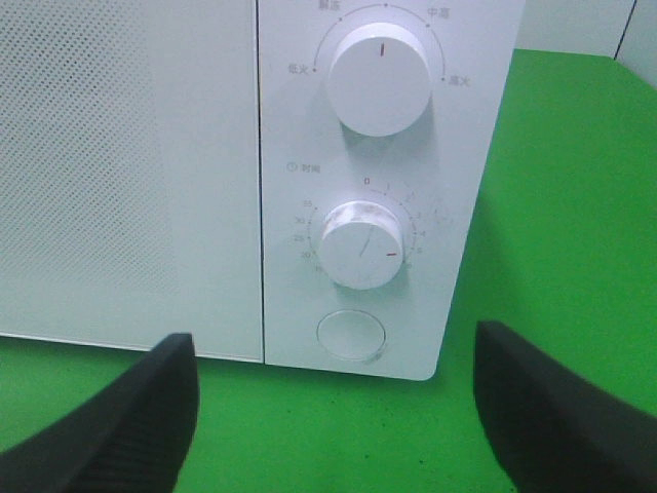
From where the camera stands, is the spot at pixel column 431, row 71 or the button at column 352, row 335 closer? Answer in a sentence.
Looking at the spot at pixel column 431, row 71 and the button at column 352, row 335, what sits nearer the lens is the spot at pixel column 431, row 71.
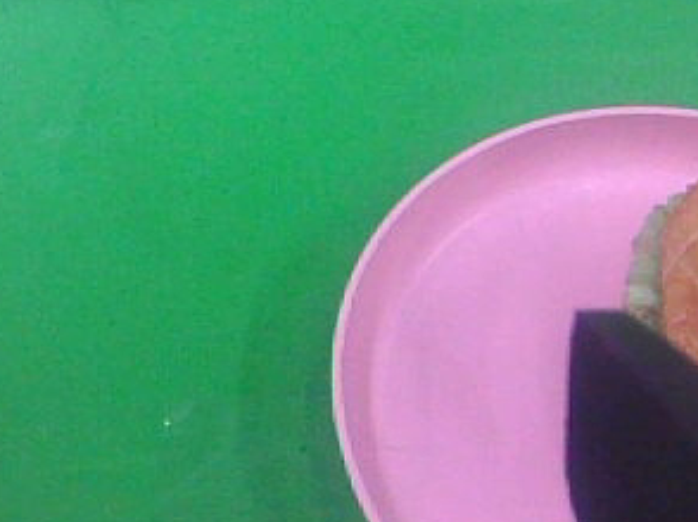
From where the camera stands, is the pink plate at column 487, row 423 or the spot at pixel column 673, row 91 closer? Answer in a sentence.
Looking at the pink plate at column 487, row 423 and the spot at pixel column 673, row 91, what sits nearer the lens is the pink plate at column 487, row 423.
